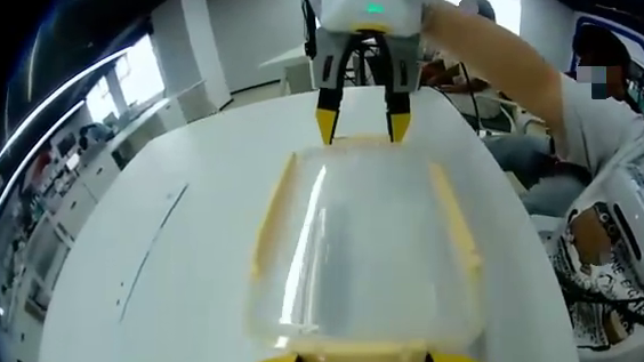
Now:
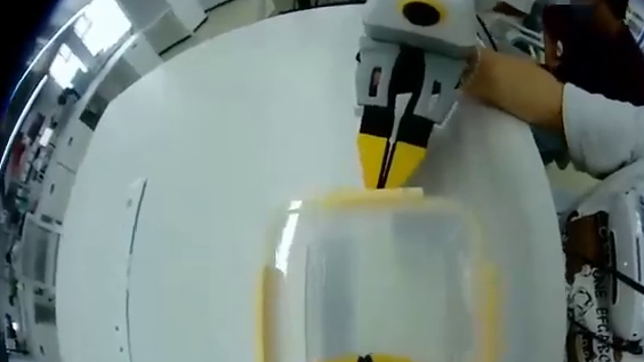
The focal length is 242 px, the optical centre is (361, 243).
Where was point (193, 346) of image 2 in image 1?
[193, 297]
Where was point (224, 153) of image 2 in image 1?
[259, 167]
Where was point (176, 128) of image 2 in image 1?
[218, 154]
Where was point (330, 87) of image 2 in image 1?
[343, 132]
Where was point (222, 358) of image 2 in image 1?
[220, 305]
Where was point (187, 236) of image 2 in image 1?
[217, 215]
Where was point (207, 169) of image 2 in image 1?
[244, 176]
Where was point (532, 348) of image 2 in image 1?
[537, 291]
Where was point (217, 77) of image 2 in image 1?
[255, 126]
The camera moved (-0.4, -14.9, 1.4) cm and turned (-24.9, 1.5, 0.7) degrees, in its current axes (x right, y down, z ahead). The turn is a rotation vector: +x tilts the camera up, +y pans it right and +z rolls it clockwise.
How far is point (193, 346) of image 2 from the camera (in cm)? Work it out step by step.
In image 1: (193, 297)
Lens distortion: too large to triangulate
Depth by eye ≈ 20.5 cm
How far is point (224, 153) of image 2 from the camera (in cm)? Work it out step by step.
In image 1: (259, 167)
Lens distortion: too large to triangulate
Depth by eye ≈ 25.8 cm
